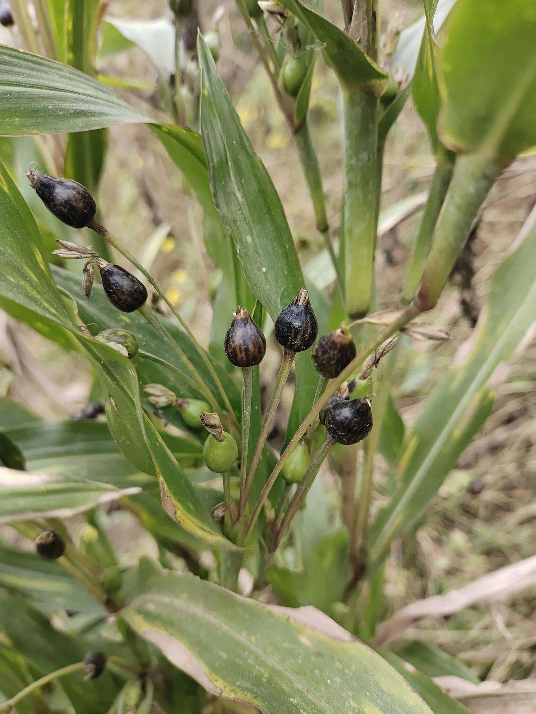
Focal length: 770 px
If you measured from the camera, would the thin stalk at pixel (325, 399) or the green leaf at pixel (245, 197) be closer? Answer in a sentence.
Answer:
Of the thin stalk at pixel (325, 399) and the green leaf at pixel (245, 197), the shallower in depth is the thin stalk.
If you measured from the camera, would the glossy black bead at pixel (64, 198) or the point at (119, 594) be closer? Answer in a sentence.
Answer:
Of the glossy black bead at pixel (64, 198) and the point at (119, 594), the shallower in depth is the glossy black bead at pixel (64, 198).
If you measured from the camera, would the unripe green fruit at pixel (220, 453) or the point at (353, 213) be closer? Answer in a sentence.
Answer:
Of the unripe green fruit at pixel (220, 453) and the point at (353, 213), the shallower in depth is the unripe green fruit at pixel (220, 453).
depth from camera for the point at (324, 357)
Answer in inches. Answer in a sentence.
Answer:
The point at (324, 357) is at a depth of 4.7 in.
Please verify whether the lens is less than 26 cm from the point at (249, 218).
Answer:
yes
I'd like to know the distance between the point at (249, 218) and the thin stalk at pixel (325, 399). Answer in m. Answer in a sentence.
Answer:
The segment joining the point at (249, 218) and the thin stalk at pixel (325, 399) has a length of 0.043 m.
